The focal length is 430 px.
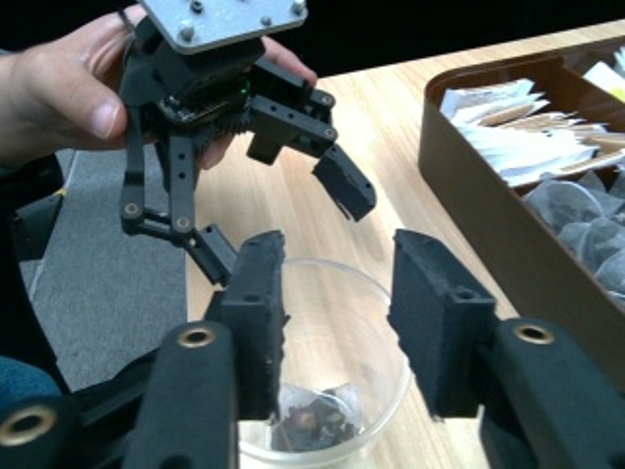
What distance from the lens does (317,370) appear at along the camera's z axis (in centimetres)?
22.6

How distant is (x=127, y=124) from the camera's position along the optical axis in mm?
192

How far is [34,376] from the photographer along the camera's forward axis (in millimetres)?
243

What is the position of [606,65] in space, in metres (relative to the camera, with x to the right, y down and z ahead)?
(0.224, -0.129, 0.327)

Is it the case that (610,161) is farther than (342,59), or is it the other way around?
(342,59)

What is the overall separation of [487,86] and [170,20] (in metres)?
0.250

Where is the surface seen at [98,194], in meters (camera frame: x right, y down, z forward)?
(-0.731, -0.137, 1.429)

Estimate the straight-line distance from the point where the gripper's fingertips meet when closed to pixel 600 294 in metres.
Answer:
0.127

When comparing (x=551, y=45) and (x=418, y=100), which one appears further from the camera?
(x=551, y=45)

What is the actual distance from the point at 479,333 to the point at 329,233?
0.226 meters

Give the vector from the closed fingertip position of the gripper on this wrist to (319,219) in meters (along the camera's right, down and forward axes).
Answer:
(-0.001, -0.017, 0.196)

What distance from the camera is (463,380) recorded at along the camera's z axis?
0.076 metres

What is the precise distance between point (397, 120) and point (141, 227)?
27.8cm

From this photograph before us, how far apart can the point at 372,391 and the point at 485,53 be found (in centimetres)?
41.7

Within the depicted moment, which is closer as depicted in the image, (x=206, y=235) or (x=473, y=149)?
(x=206, y=235)

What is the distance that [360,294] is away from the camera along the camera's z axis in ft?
0.850

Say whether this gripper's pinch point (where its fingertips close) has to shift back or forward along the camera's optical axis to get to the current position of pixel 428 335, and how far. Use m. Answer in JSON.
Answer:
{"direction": "back", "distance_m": 0.033}

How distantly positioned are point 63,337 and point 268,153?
1.013 m

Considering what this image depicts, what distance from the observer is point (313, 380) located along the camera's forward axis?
22.2cm

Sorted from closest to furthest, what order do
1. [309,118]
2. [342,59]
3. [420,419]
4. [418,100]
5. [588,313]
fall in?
[588,313] → [420,419] → [309,118] → [418,100] → [342,59]

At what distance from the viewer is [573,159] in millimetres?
252

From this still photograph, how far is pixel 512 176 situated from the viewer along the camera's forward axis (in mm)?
249

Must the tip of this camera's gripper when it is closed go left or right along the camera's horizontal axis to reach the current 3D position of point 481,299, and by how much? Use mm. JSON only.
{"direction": "right", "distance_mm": 22}

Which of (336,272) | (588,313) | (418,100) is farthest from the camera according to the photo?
(418,100)

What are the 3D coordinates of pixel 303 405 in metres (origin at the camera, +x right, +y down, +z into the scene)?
(-0.004, 0.085, 0.210)

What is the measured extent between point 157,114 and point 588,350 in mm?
227

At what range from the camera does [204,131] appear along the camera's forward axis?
0.683 ft
